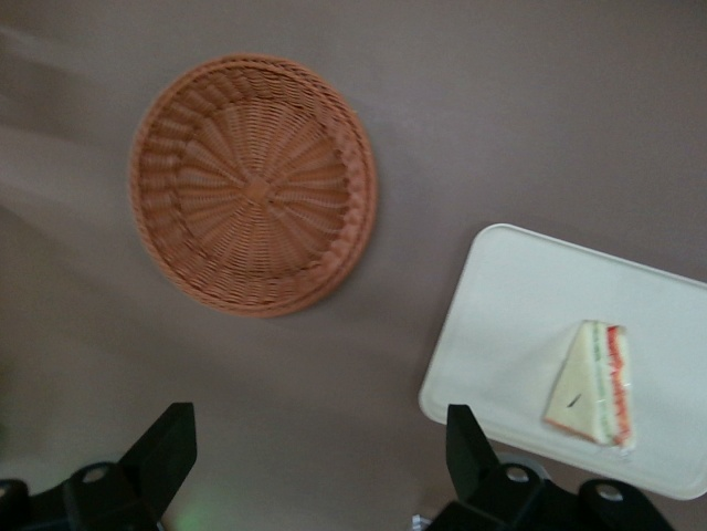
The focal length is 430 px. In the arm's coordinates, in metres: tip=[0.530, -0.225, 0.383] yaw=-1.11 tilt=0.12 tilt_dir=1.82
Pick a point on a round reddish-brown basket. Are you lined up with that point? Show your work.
Round reddish-brown basket: at (254, 172)
Where the gripper would land: (380, 270)
Gap right in the picture ~ -0.152 m
Gap up in the picture ~ 0.122 m
Picture right, in the arm's axes = (cos(yaw), sin(yaw)) = (cos(-1.11), sin(-1.11)) = (0.445, -0.896)
Picture up, in the arm's axes = (-sin(yaw), cos(yaw)) = (0.896, 0.445)
Move = gap right * picture right + gap up * picture up = -0.152 * (0.445, -0.896) + 0.122 * (0.896, 0.445) = (0.042, 0.190) m
Target = tip + move = (0.530, -0.225) + (0.042, 0.190) = (0.572, -0.035) m
Distance to move = sqrt(0.042**2 + 0.190**2) = 0.195 m
Lined up (within 0.02 m)? 0.195 >= 0.02, so no
